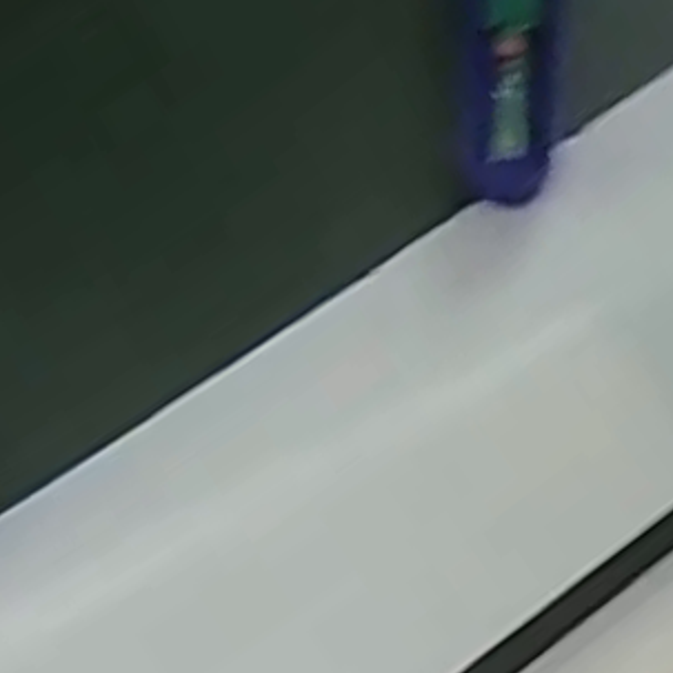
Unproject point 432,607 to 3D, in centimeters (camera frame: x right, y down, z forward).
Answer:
(3.0, 8.6, 43.3)

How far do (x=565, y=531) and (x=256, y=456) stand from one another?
10.1cm

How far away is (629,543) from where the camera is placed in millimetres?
426

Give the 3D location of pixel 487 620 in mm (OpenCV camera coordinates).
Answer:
(47, 89, 429)

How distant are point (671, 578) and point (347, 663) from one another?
0.105 meters

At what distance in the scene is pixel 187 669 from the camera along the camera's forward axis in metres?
0.435

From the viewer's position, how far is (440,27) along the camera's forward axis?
1.677 ft

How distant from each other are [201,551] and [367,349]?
8.5 cm

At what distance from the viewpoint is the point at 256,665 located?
436mm

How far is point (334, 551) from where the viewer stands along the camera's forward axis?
0.441 meters

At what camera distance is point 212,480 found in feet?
1.459

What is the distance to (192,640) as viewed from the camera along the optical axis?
43.7 cm

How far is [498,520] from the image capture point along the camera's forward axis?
0.435 meters

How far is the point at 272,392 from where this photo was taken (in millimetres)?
449

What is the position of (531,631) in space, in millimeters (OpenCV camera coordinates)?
(61, 93, 427)
